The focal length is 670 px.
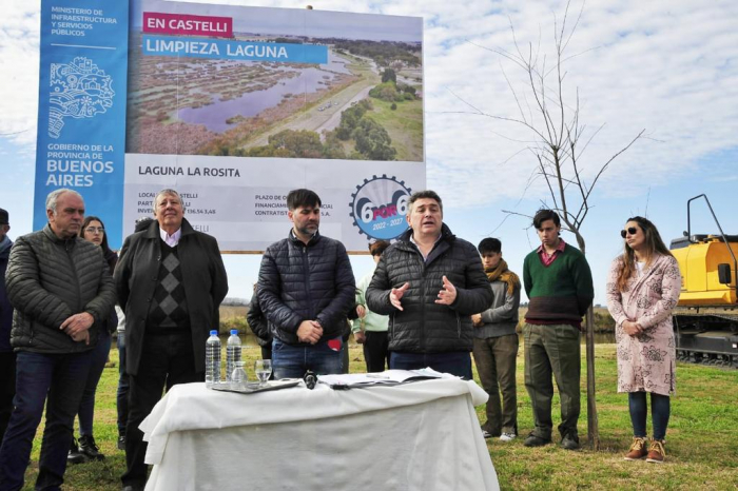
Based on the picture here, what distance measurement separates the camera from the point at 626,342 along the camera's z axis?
475cm

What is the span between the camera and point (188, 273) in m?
3.91

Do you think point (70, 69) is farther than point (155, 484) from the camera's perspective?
Yes

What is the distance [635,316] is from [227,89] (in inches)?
195

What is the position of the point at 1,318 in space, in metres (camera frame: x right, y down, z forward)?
(-2.36, 0.47, 4.29)

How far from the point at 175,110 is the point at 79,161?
45.3 inches

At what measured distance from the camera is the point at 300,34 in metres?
7.60

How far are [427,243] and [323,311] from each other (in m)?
0.71

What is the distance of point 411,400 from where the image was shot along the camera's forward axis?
2967 millimetres

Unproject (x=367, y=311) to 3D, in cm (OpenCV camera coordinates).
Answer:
(-1, 56, 570)

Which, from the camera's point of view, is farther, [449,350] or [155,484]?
[449,350]

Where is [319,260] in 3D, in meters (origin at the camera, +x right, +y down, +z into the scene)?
(-0.28, 0.09, 3.85)

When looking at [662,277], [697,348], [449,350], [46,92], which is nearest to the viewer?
[449,350]

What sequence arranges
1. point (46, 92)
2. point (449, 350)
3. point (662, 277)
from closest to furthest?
point (449, 350)
point (662, 277)
point (46, 92)

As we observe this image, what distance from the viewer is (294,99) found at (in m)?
7.59

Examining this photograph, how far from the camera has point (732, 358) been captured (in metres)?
11.8

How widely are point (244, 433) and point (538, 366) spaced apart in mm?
3111

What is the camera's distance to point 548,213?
17.3 ft

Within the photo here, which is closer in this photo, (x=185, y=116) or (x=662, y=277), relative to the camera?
(x=662, y=277)

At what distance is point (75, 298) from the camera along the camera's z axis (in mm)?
3785

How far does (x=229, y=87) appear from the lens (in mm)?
7469

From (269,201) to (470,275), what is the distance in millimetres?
4055

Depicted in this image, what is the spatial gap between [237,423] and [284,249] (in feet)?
4.47
